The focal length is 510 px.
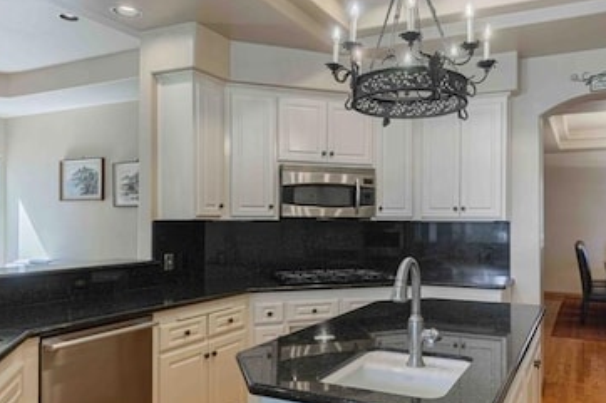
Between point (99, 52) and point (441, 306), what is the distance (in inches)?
169

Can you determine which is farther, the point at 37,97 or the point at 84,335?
the point at 37,97

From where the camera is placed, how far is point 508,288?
3541 millimetres

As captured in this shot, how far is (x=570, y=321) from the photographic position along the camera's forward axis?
6.45 metres

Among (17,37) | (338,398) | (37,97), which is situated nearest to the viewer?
(338,398)

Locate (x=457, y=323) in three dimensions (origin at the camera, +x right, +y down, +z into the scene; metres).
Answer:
(0.67, 0.53, 2.12)

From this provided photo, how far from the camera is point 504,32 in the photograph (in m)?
3.40

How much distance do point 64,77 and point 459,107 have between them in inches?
188

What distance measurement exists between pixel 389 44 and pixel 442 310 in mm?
2295

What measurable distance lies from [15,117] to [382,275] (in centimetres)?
552

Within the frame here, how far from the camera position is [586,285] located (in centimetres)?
600

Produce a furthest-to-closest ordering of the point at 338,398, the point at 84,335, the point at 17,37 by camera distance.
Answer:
the point at 17,37 → the point at 84,335 → the point at 338,398

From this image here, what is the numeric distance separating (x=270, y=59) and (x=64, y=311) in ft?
7.35

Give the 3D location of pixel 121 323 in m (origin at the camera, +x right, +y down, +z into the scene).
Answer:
(-0.88, 0.61, 2.59)

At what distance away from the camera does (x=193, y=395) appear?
9.82 ft

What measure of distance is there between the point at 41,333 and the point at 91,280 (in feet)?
2.94

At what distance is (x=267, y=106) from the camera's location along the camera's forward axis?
3929mm

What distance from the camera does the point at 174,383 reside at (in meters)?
2.87

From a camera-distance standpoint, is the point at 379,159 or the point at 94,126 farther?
the point at 94,126

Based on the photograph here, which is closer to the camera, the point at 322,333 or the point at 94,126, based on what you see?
the point at 322,333

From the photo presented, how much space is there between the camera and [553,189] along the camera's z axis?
8.85m

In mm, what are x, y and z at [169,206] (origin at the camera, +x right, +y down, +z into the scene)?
(-885, 39, 3566)

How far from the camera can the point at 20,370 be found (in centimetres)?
215
